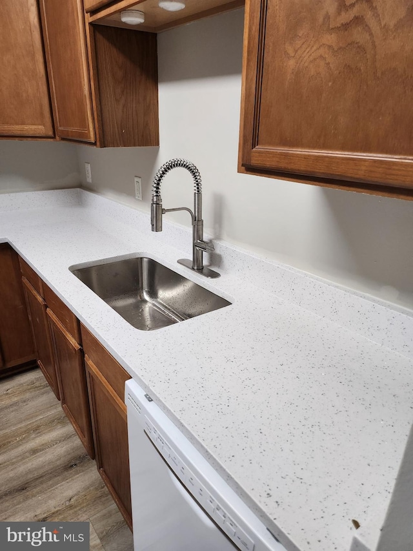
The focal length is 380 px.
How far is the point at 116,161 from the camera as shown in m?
2.14

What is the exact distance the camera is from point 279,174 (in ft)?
2.78

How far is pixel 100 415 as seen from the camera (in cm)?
135

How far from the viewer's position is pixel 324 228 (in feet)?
3.71

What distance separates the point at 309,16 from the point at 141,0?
0.62m

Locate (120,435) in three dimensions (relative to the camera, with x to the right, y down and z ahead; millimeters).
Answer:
(-271, 505, 1190)

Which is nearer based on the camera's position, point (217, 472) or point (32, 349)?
point (217, 472)

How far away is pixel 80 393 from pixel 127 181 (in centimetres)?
116

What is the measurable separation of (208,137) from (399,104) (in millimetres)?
958

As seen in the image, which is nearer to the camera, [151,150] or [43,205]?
[151,150]

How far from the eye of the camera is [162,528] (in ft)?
2.95

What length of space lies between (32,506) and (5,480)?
0.21 m

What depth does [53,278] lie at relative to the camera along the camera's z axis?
1435 millimetres

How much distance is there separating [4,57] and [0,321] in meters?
1.31

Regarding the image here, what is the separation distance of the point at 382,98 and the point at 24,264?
1.74 meters

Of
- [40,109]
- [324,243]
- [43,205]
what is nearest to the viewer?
[324,243]

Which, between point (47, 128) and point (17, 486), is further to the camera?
point (47, 128)

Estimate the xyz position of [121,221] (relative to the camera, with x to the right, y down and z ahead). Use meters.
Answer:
(-0.48, -0.31, 2.14)

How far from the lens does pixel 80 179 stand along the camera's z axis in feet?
8.52

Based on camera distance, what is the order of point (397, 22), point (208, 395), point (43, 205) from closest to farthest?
point (397, 22)
point (208, 395)
point (43, 205)

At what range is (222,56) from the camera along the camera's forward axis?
1.32 meters

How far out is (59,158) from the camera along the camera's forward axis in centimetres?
249

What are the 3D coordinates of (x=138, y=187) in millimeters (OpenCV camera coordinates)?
(-361, -469, 1992)
